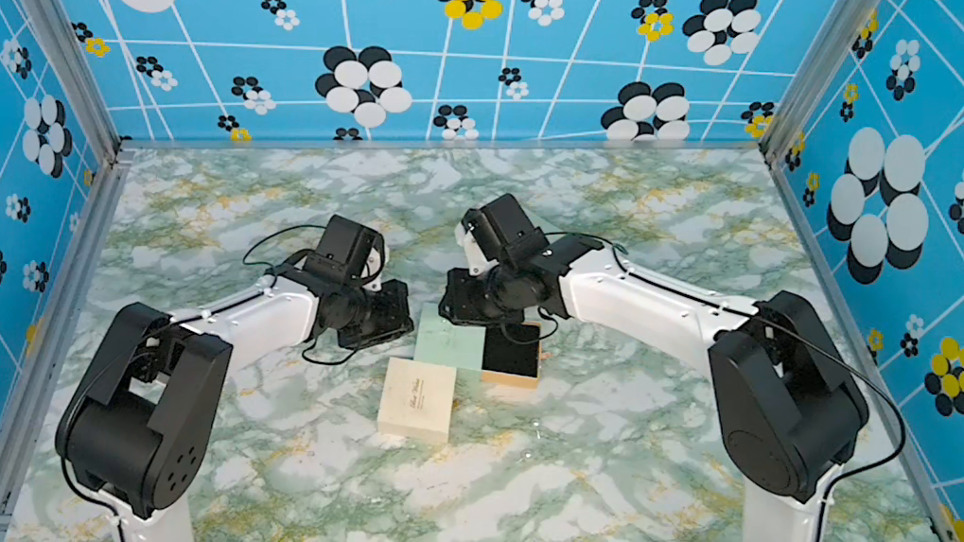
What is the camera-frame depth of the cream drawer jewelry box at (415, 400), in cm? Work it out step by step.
Edge pixels: (411, 440), (419, 361)
Physical span ≈ 10.1 cm
Span in pixels = √((419 − 411)² + (440 − 361)²) = 79 px
Focal length ≈ 700 px
Distance from the camera = focal length × physical span / span in pixels = 700 × 10.1 / 79 = 89.5 cm
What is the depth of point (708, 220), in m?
1.122
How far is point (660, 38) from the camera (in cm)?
111.4
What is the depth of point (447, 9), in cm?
106.8
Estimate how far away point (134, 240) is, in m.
1.096
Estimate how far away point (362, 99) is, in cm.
120.2
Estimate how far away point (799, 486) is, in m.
0.498
